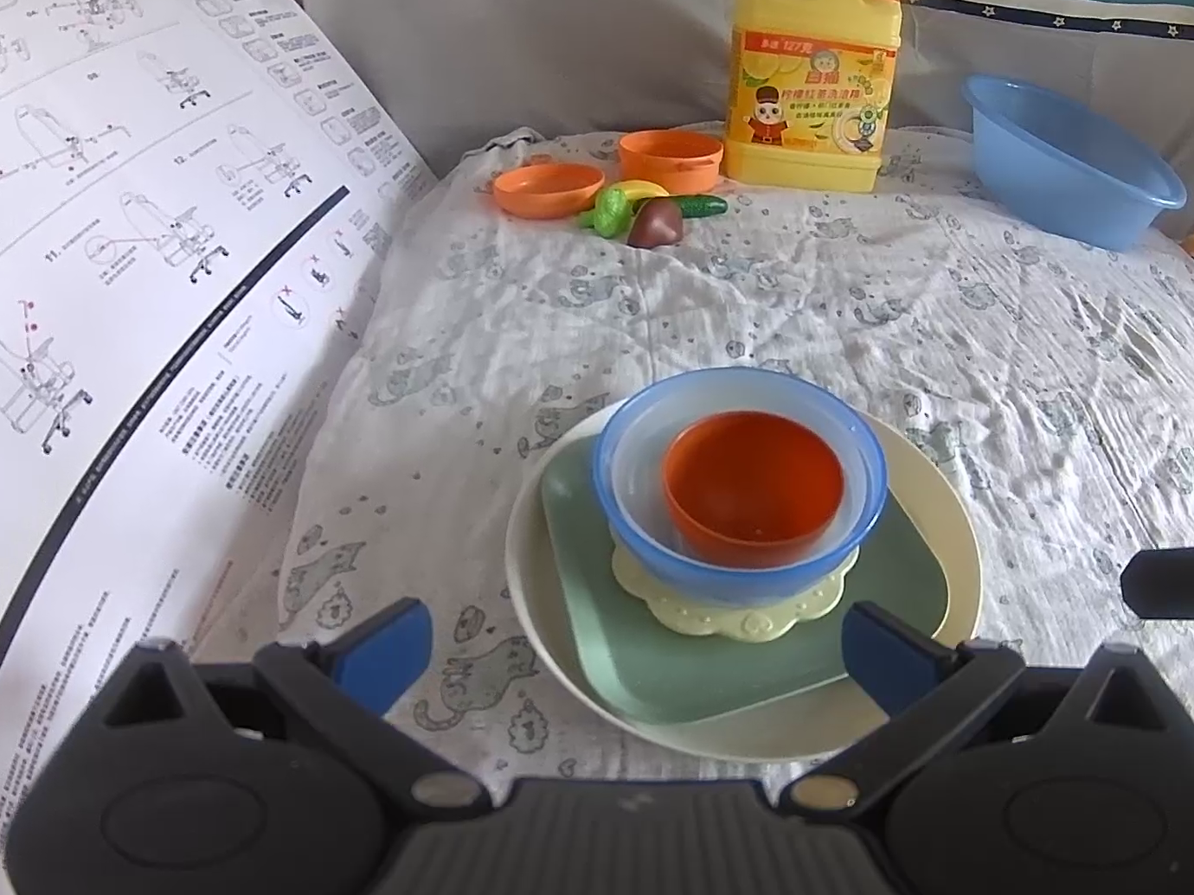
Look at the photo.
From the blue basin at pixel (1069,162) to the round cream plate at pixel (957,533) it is 435 millimeters.
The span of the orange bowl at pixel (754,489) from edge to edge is 66 millimeters.
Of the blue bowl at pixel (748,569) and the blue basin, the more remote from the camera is the blue basin.
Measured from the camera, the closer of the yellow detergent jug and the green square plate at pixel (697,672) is the green square plate.
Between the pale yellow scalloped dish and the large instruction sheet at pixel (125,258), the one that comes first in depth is the pale yellow scalloped dish.
